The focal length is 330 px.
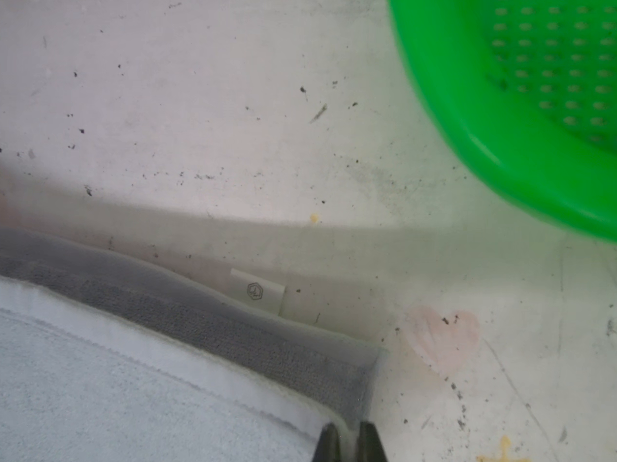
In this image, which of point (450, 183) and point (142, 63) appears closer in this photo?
point (450, 183)

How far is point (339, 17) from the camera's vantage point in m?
0.17

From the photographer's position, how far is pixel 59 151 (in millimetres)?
202

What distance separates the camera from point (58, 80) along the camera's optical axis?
0.20 meters

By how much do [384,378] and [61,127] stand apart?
216 mm

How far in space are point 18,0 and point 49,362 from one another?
185 millimetres

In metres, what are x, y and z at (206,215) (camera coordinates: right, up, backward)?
(-0.052, 0.007, -0.183)

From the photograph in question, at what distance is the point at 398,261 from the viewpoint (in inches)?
6.29

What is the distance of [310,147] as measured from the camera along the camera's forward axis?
17.2 cm

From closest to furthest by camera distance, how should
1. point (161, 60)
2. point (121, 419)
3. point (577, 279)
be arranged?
1. point (577, 279)
2. point (121, 419)
3. point (161, 60)

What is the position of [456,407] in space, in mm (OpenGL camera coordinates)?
(75, -84, -151)

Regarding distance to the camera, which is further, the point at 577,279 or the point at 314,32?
the point at 314,32

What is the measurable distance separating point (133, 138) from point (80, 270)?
0.238ft

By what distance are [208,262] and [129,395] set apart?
0.229ft

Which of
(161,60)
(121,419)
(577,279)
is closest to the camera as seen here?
(577,279)

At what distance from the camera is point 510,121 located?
2.47 inches

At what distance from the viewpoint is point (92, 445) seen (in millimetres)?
170

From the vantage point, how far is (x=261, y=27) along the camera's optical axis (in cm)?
18.0

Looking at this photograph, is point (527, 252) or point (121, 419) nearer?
point (527, 252)

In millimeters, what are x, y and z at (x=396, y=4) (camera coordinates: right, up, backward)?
(19, 45, -70)

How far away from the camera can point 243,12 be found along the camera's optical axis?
182 millimetres

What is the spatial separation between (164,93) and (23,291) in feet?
0.36
